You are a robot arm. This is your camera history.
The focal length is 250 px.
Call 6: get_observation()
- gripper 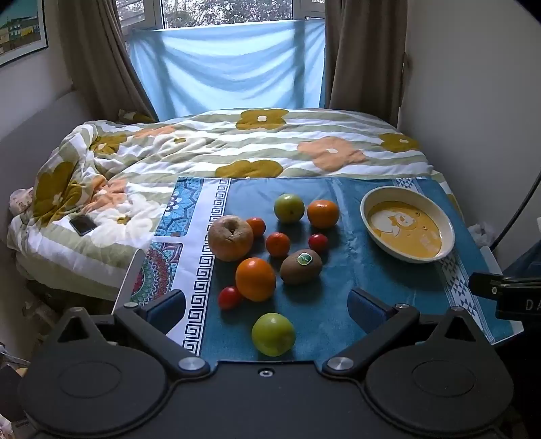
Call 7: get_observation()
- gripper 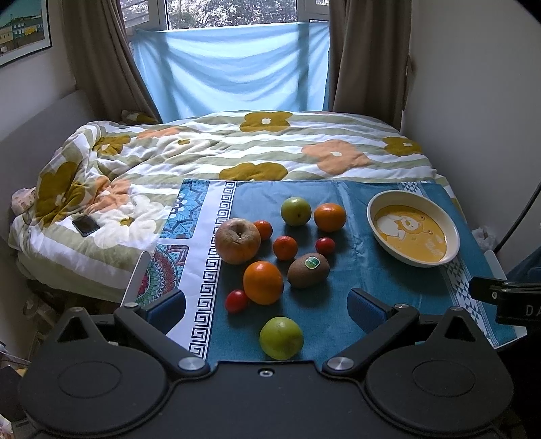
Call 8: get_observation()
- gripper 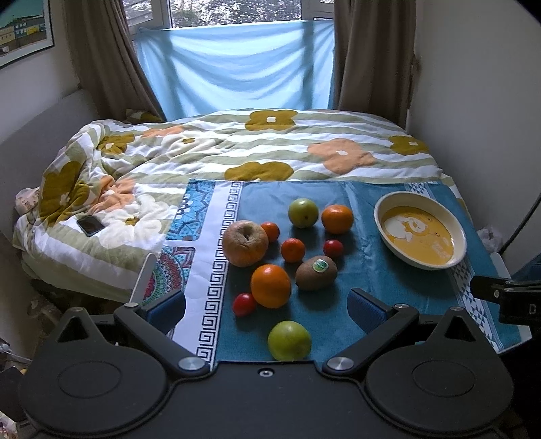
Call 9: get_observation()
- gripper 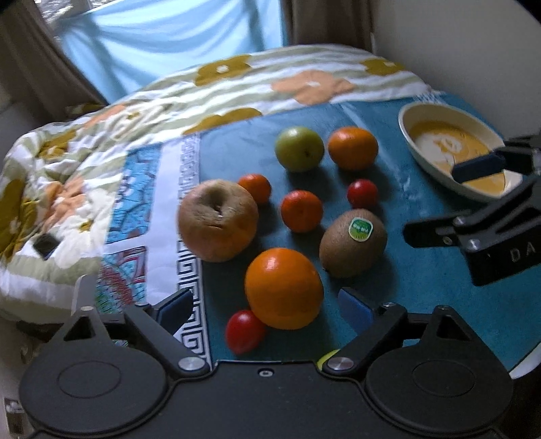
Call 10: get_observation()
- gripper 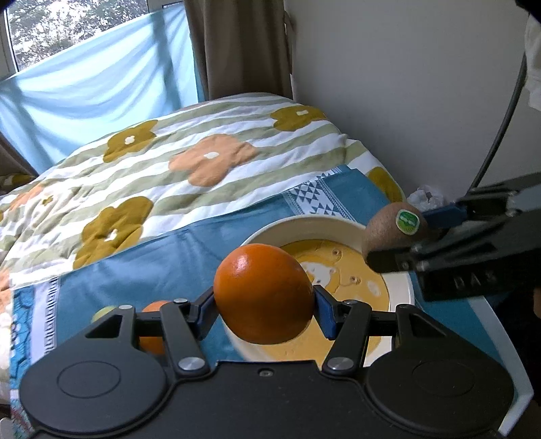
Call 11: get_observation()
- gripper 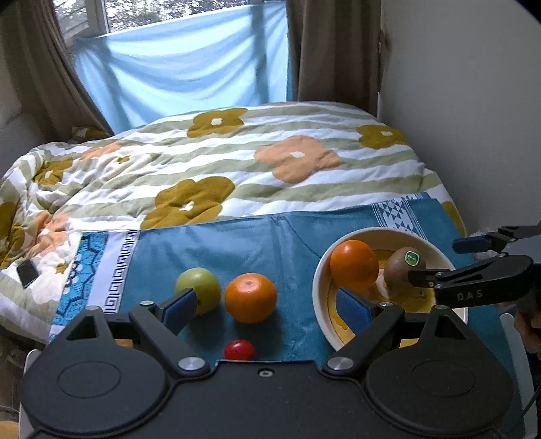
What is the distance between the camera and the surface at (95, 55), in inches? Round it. around 38 inches
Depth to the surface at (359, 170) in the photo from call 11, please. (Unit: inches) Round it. around 30 inches
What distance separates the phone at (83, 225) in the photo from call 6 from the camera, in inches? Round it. around 30 inches
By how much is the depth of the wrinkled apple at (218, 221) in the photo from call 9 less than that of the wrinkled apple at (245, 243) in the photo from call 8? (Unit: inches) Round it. 7 inches
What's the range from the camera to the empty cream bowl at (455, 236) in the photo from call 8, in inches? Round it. around 16 inches
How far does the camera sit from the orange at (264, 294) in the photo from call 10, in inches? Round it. around 4 inches
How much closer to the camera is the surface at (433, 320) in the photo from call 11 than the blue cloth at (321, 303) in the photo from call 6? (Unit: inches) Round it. 11 inches
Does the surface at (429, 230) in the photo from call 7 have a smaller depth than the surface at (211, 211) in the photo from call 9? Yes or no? no
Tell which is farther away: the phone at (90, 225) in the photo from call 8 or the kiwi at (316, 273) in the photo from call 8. the phone
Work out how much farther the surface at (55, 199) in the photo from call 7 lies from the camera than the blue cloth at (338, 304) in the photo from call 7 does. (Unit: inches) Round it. around 16 inches
